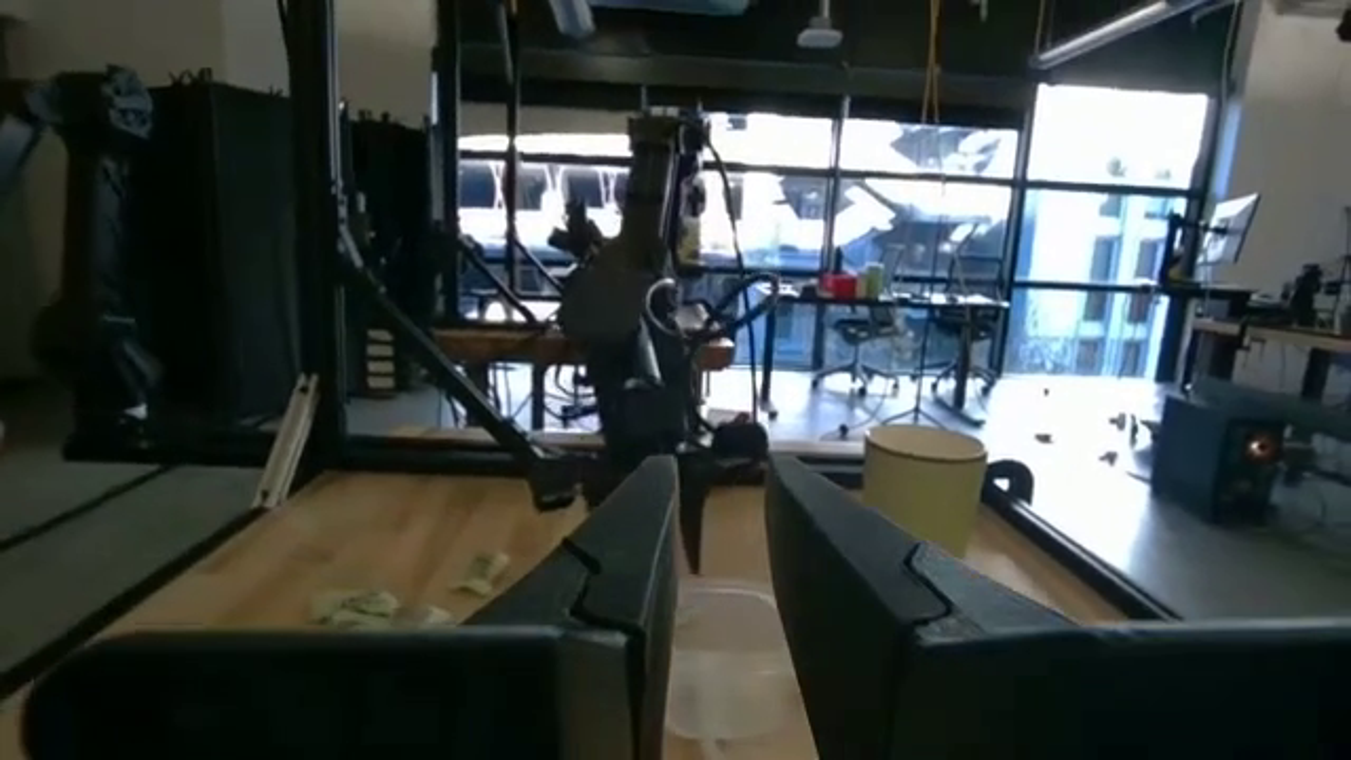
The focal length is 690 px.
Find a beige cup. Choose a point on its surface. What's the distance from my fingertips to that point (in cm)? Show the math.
Where the fingertips would meet: at (737, 493), depth ≈ 10.9 cm
Beige cup: at (921, 461), depth ≈ 51.6 cm
Ahead = object depth - fingertip depth = 51.6 - 10.9 = 40.7 cm
Right of the fingertips ≈ 17.7 cm
Down from the fingertips ≈ 4.6 cm
Distance = sqrt(ahead^2 + right^2 + down^2) = sqrt(40.7^2 + 17.7^2 + 4.6^2) = 44.6 cm
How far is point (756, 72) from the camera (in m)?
4.444
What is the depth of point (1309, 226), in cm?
365.6
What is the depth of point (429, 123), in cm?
366.4
